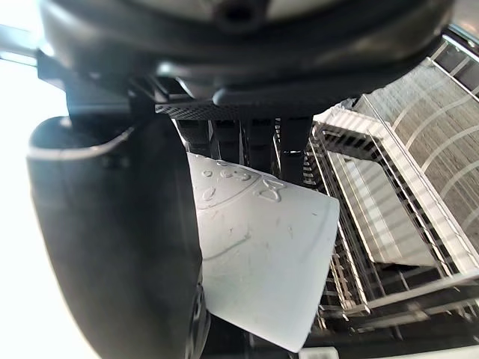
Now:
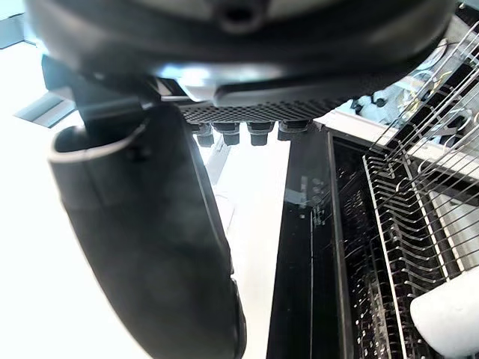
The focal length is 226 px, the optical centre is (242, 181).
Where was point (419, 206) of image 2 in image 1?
[319, 168]
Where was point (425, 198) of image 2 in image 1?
[324, 160]
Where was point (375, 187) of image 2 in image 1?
[280, 156]
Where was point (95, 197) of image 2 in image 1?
on the gripper
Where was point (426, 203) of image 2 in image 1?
[325, 165]
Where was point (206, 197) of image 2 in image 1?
moved
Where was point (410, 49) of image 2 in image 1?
on the gripper
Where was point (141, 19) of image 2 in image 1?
on the gripper
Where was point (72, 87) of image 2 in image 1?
on the gripper
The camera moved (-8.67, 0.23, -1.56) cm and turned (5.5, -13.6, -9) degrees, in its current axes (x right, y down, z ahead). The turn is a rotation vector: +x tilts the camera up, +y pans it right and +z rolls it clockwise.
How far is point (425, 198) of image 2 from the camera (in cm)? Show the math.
Match in image 1: (324, 160)
Lens distortion: small
Without the rotation = (324, 160) rotated by (-5.5, 13.6, 9) degrees = (392, 200)
Shift in x = 392 - 425 = -33 px
Pixels from centre = 392 - 242 = 150 px
Depth = (focal length * move right - pixels from centre * move ahead) / shift = (226 * (-8.67) - 150 * (-1.56)) / (-33) = (-1959.42 - (-234)) / (-33) = -1725.42 / (-33) = 52.3 cm
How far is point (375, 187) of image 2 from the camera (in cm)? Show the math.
Match in image 1: (280, 156)
Lens distortion: small
Without the rotation = (280, 156) rotated by (-5.5, 13.6, 9) degrees = (340, 188)
Shift in x = 340 - 375 = -35 px
Pixels from centre = 340 - 242 = 98 px
Depth = (focal length * move right - pixels from centre * move ahead) / shift = (226 * (-8.67) - 98 * (-1.56)) / (-35) = (-1959.42 - (-152.88)) / (-35) = -1806.54 / (-35) = 51.6 cm
